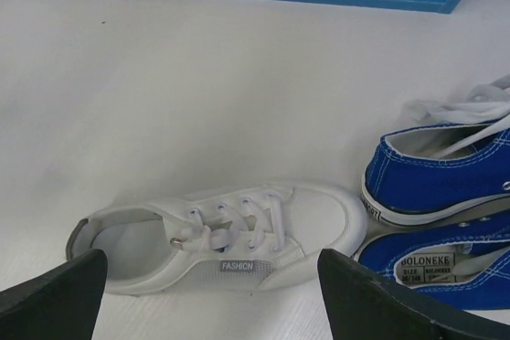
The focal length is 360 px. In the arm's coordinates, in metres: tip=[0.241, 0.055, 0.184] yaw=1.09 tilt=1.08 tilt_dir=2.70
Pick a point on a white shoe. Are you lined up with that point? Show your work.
White shoe: pixel (253, 238)
Spot straight below the gripper: (225, 271)
Offset right in the picture ≈ 0.021 m
Offset up in the picture ≈ 0.025 m
Picture right, in the arm's axes = (cos(yaw), sin(yaw)) = (cos(1.09), sin(1.09)) = (0.462, 0.887)
Picture up, in the arm's axes = (-sin(yaw), cos(yaw)) = (-0.887, 0.462)
Move = offset right · picture right + offset up · picture up = 0.021 · (0.462, 0.887) + 0.025 · (-0.887, 0.462) = (-0.012, 0.030) m
Goal = tip + move = (0.241, 0.055) + (-0.012, 0.030) = (0.229, 0.085) m
Distance to move = √((-0.012)² + 0.030²) = 0.032 m
Lined up (within 0.02 m)? 0.032 ≥ 0.02, so no
